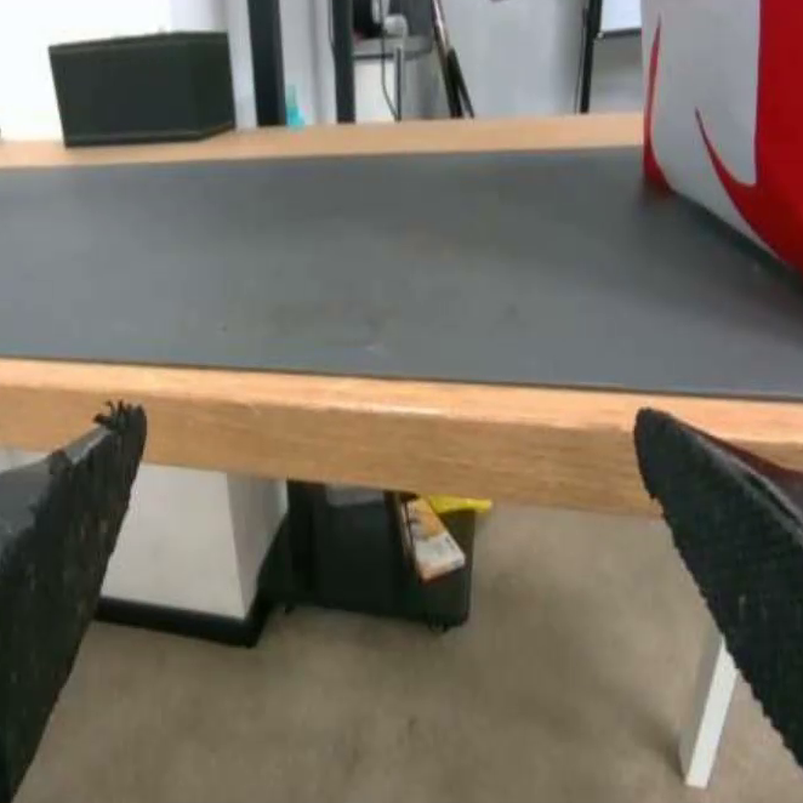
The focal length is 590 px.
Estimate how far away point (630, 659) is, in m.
1.12
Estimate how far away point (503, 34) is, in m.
2.62
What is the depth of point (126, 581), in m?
1.23
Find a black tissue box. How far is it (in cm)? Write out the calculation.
Location: (155, 87)
Edge pixels: (57, 98), (232, 81)
Size in pixels = √((232 - 57)² + (98 - 81)²) = 176 px
Physical size ≈ 22.5 cm
Depth = focal length · physical size / size in pixels = 590 · 22.5 / 176 = 75.4 cm
